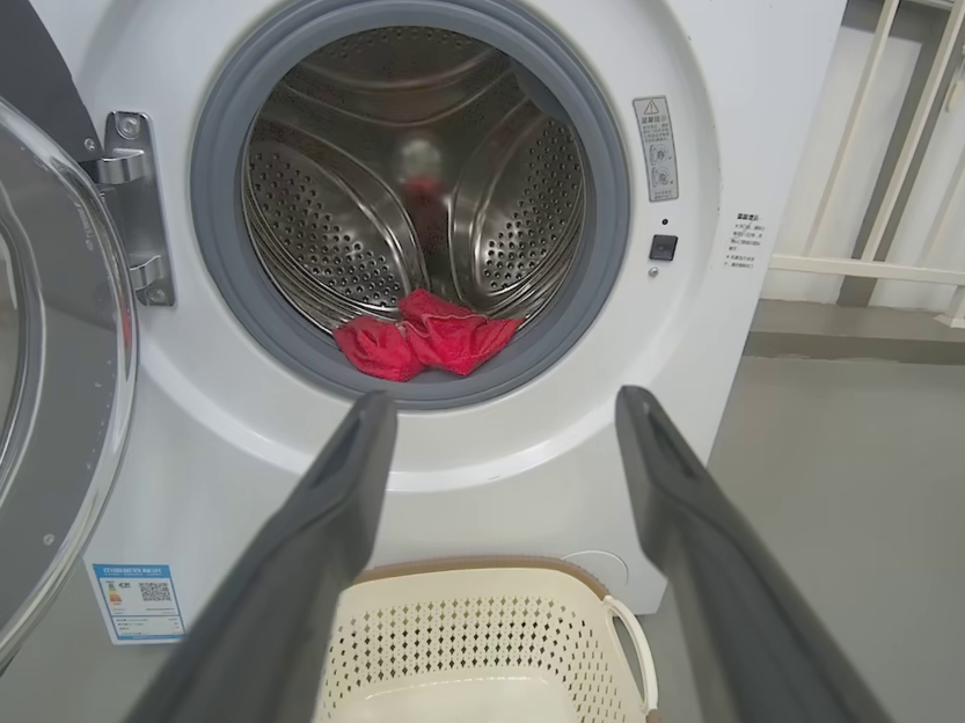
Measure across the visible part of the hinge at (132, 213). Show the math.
Actual span ≈ 13.9 cm
Endpoints: (117, 111), (147, 305)
Apparent span = √((147 - 117)² + (305 - 111)²) = 196 px
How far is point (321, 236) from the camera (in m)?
0.756
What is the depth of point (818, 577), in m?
0.752
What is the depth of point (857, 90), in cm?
135.4
